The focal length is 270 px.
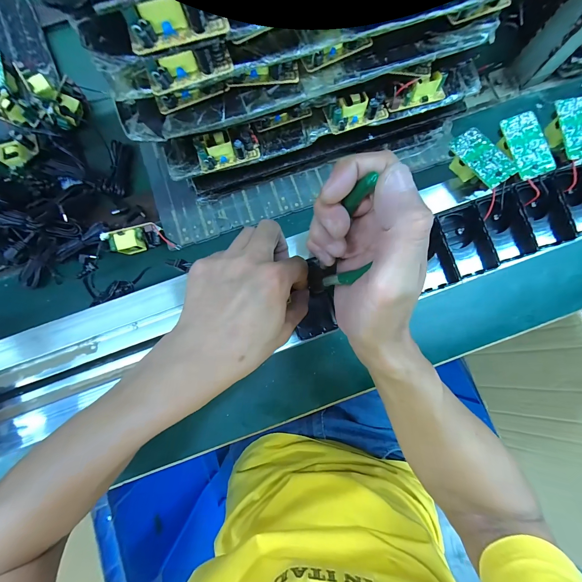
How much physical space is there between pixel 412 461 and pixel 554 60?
50.5 centimetres

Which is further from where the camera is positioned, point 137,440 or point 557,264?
point 557,264

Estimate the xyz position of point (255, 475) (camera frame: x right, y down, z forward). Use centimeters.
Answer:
(-5.3, 28.1, 40.7)

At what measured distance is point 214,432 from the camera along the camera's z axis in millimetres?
329

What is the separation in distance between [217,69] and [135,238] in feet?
0.684

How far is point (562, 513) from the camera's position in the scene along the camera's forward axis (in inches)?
17.90

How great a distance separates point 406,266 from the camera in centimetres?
13.6

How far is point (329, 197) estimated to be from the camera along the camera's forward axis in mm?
165

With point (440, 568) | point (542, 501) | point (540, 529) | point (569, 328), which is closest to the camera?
point (540, 529)

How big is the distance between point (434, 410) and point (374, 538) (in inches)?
8.92

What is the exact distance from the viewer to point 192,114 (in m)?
0.238

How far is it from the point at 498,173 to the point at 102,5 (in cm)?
33.1

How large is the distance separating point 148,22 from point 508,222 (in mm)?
353

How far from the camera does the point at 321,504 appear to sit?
34.1cm

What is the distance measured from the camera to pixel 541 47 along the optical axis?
33.0 centimetres

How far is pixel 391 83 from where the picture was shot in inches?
10.67

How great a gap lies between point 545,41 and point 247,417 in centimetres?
58.2

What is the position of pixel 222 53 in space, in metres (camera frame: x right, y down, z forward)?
(-0.052, -0.179, 0.202)

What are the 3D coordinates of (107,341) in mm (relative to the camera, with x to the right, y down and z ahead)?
(-195, 53, 285)

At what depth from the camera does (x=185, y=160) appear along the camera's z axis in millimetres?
294

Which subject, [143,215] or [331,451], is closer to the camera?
[143,215]

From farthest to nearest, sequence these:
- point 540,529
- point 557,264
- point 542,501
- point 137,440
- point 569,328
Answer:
point 542,501
point 569,328
point 557,264
point 540,529
point 137,440

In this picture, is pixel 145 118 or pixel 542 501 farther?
pixel 542 501
